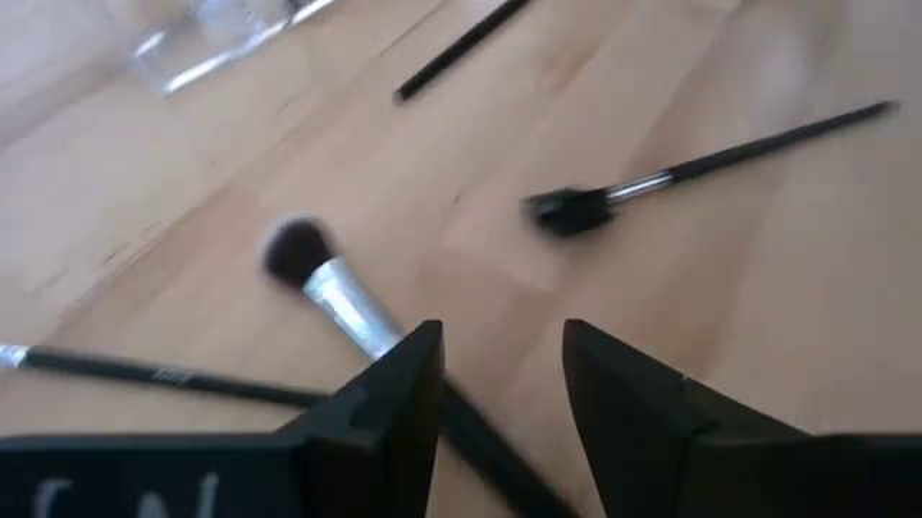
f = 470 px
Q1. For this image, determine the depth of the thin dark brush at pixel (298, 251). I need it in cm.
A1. 16.3 cm.

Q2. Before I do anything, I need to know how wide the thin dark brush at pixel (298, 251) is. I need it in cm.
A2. 2.4 cm.

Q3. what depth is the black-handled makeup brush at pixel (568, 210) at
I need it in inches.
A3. 6.1 in.

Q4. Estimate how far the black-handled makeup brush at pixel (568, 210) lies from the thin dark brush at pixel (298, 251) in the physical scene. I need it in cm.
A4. 9.4 cm.

